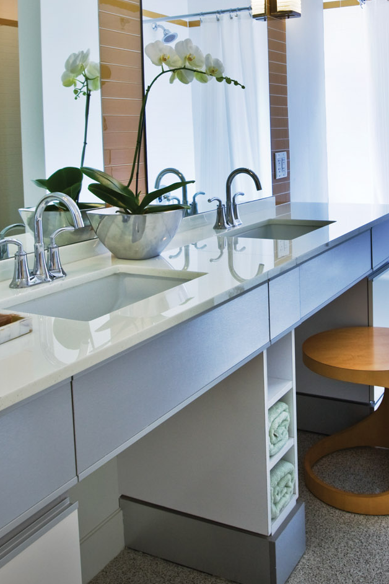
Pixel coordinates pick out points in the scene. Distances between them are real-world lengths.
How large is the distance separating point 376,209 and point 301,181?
0.67 metres

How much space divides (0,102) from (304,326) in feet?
5.32

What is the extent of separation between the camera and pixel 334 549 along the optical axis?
80.1 inches

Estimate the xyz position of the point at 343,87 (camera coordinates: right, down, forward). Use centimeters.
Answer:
(102, -140, 431)

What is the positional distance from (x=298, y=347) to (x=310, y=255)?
42.3 inches

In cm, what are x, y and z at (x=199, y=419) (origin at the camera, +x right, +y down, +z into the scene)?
(2, 33, 186)

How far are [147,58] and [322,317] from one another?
48.3 inches

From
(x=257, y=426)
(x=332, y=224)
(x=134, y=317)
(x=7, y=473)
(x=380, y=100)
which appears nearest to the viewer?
(x=7, y=473)

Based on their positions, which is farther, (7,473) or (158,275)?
(158,275)

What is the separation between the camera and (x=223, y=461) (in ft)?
6.06

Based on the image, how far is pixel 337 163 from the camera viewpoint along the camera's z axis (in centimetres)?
445

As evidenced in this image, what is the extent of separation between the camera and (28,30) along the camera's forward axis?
5.11ft

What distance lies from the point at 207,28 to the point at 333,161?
7.28 ft

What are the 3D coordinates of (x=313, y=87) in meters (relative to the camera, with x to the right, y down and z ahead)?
(0.62, -1.07, 3.31)

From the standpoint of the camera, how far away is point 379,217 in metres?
2.41

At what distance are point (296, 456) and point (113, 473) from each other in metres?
0.52

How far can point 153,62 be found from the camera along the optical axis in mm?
1973

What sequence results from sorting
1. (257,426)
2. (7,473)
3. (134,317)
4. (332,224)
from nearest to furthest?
(7,473) → (134,317) → (257,426) → (332,224)

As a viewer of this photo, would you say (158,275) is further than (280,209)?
No

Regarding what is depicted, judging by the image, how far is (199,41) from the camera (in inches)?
94.4

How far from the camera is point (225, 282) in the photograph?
1454 millimetres

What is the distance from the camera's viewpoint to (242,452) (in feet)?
5.93

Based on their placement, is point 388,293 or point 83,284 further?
point 388,293
